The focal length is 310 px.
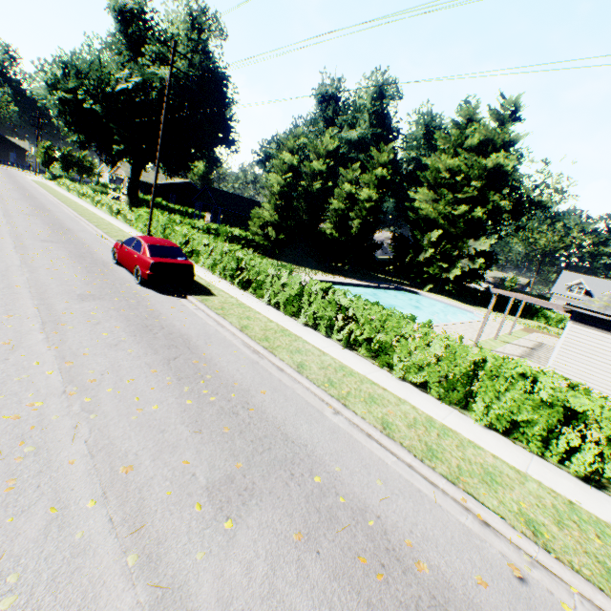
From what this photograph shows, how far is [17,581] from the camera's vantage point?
2.67 m

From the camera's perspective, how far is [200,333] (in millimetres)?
8781

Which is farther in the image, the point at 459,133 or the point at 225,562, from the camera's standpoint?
the point at 459,133

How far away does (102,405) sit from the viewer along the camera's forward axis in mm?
5004

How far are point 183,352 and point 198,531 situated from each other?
4534 millimetres

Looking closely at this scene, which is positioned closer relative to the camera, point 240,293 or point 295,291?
point 295,291

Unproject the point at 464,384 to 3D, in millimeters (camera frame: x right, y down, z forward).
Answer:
(4120, 2041, 7918)

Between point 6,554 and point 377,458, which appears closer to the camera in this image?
point 6,554

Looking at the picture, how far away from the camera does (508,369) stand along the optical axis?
729 centimetres

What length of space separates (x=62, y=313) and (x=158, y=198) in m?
55.6

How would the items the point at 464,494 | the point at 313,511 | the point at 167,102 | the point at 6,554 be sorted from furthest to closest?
the point at 167,102
the point at 464,494
the point at 313,511
the point at 6,554

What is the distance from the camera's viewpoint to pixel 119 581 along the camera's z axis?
2859 mm

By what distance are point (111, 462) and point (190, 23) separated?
4022cm

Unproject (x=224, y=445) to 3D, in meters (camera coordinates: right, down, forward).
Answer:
(-1.28, 2.22, 4.86)

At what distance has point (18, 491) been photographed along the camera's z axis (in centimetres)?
339

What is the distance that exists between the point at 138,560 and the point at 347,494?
9.03ft

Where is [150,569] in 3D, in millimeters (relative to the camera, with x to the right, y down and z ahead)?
(-1530, 2604, 3014)

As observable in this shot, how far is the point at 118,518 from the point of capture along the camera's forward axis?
11.1ft

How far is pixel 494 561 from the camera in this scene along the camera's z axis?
4.12 m

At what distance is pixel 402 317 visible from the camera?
32.6 feet

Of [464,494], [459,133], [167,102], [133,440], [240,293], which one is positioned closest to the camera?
[133,440]

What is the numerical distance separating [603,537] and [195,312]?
35.1ft

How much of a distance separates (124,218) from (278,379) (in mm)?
26772
